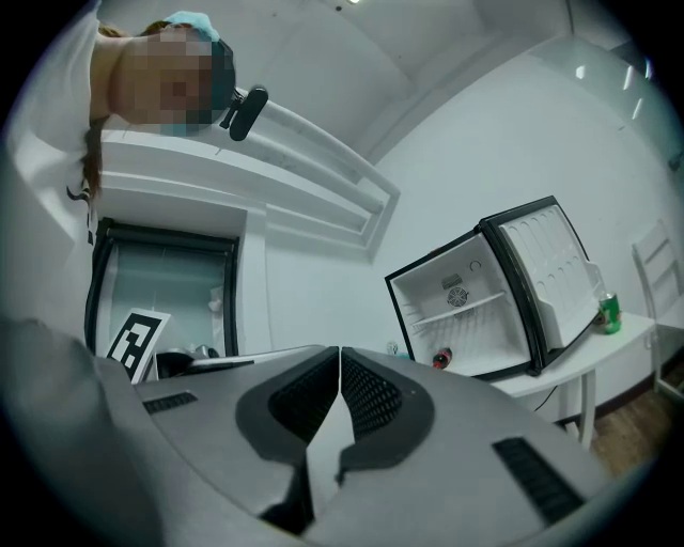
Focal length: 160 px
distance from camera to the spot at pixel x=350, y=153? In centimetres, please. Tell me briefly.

Looks like 87.2 cm.

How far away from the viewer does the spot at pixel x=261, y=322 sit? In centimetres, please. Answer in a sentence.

I'd say 63.1 cm.

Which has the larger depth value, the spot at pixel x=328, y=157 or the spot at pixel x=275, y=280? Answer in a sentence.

The spot at pixel x=328, y=157 lies farther out.

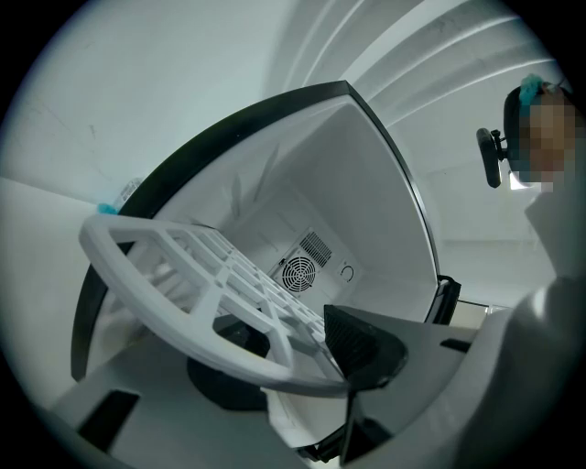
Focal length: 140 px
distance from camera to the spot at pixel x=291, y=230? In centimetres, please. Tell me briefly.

Looks like 29.2 cm.

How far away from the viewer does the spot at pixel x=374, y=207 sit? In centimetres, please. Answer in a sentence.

I'd say 19.4 cm.

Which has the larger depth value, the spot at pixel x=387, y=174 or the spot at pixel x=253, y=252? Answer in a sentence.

The spot at pixel x=253, y=252 lies farther out.

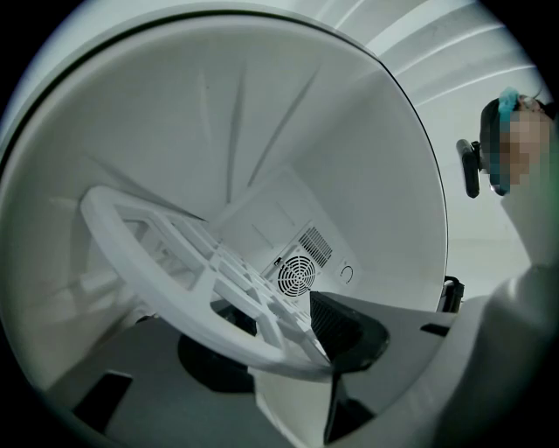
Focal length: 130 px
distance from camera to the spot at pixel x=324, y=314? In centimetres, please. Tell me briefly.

Looks like 7.4 cm.

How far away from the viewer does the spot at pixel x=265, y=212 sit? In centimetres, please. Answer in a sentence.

I'd say 25.7 cm.

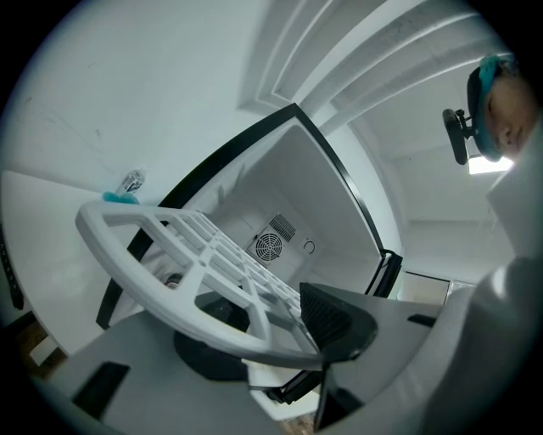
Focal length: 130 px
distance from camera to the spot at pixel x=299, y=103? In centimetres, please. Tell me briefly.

Looks like 84.2 cm.

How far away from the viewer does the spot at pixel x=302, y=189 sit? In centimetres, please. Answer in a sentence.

I'd say 28.0 cm.

